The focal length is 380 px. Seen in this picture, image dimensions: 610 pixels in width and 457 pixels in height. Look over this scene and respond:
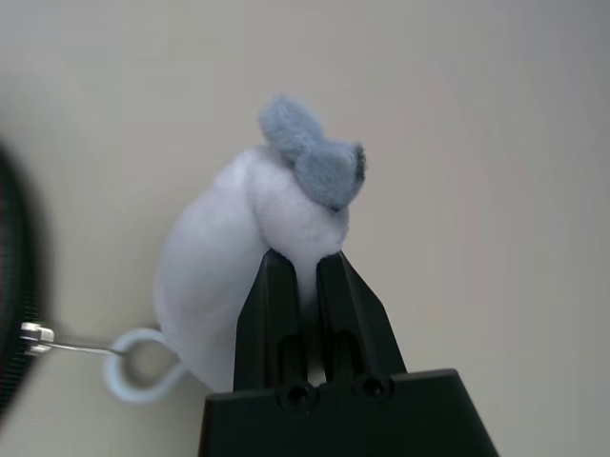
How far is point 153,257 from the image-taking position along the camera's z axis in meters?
0.188

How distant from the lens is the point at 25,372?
0.523 feet

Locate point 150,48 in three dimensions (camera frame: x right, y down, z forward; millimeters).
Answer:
(-82, -99, 203)

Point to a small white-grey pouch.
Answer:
(229, 257)

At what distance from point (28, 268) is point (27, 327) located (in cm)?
2.5

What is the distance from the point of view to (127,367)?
0.179m

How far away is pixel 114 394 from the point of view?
0.564ft

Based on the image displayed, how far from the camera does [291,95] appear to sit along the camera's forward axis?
0.807 ft

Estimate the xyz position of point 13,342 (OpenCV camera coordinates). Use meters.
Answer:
(-0.123, 0.049, 0.159)

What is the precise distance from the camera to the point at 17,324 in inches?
6.31

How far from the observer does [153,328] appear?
0.184m

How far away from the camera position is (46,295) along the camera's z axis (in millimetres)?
165
